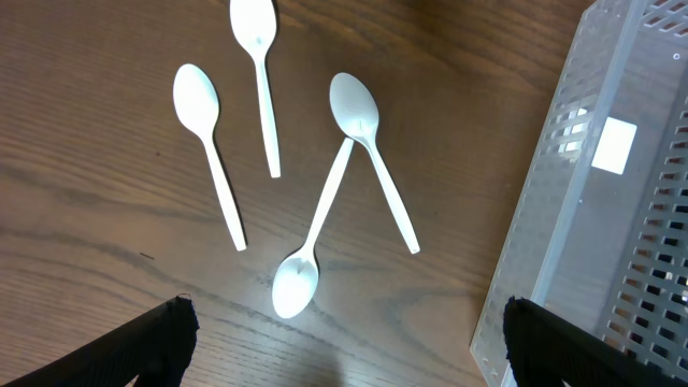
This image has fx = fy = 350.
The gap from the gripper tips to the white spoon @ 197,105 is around 26.3 cm.
